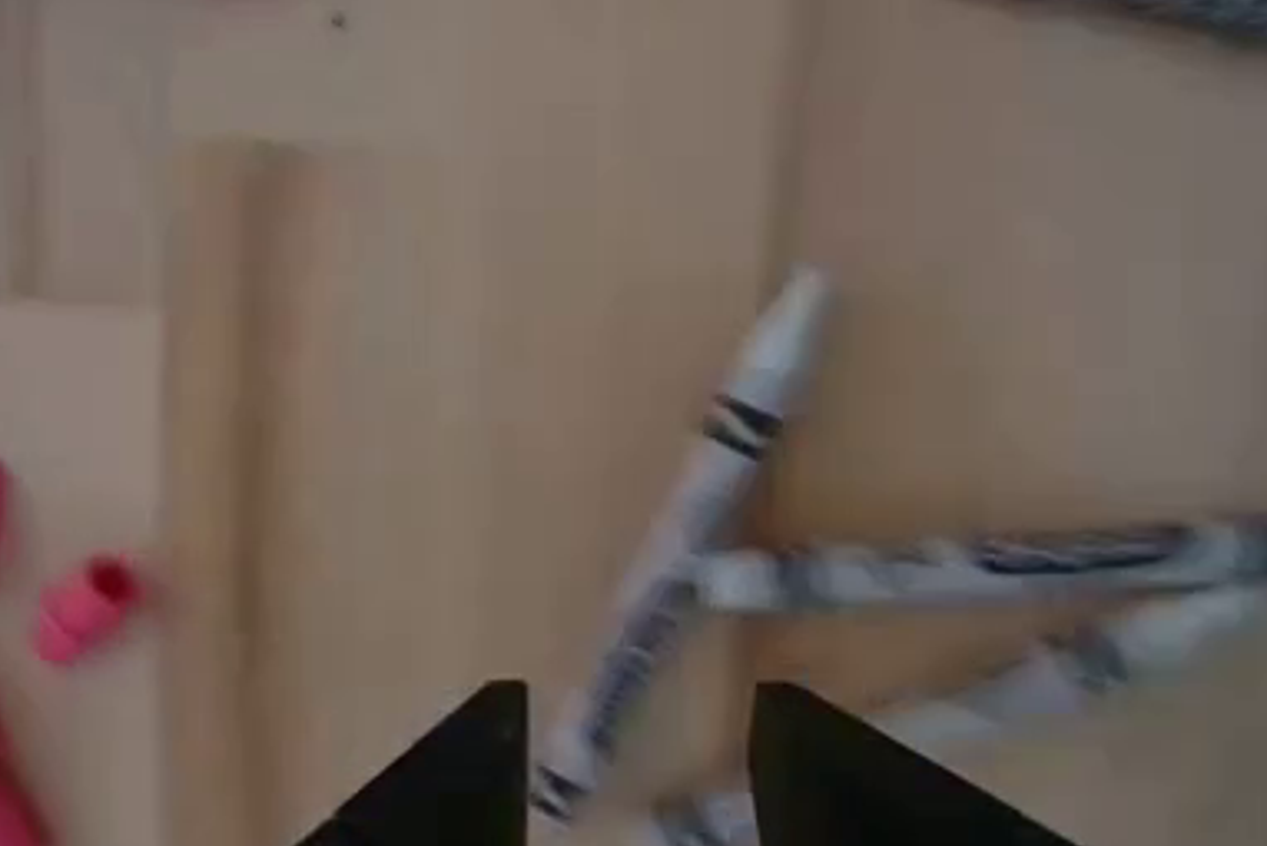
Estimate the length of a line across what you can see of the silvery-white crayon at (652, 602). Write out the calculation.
Real size ≈ 9.0 cm
Edges: (545, 814), (821, 273)
Apparent size = √((821 - 545)² + (814 - 273)²) = 607 px
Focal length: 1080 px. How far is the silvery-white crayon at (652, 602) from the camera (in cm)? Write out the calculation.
Distance = focal length × real size / apparent size = 1080 × 9.0 / 607 = 16.0 cm
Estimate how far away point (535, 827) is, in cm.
16.9
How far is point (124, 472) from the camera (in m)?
0.173
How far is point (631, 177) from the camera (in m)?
0.154
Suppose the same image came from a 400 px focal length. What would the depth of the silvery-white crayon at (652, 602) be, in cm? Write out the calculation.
Distance = focal length × real size / apparent size = 400 × 9.0 / 607 = 5.9 cm
